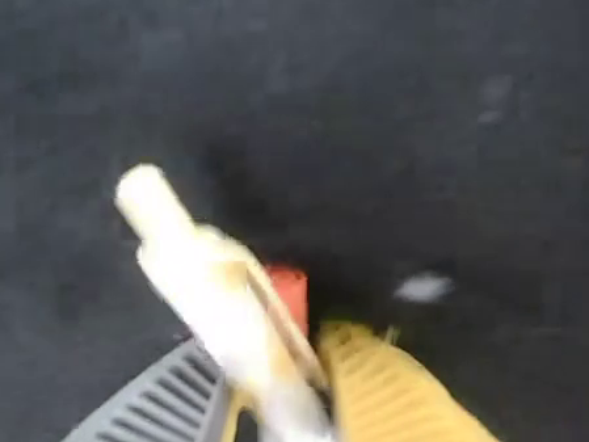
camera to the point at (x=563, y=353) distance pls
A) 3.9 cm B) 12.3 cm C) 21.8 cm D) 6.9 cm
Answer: B) 12.3 cm
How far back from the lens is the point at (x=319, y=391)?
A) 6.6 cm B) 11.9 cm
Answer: B) 11.9 cm
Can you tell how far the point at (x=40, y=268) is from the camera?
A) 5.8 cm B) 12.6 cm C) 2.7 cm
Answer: B) 12.6 cm
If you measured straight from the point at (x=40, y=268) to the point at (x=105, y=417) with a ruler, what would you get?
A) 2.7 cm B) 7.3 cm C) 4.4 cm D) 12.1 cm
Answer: C) 4.4 cm
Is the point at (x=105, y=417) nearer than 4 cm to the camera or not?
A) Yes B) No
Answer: B) No
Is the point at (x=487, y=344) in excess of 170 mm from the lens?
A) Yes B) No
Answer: B) No
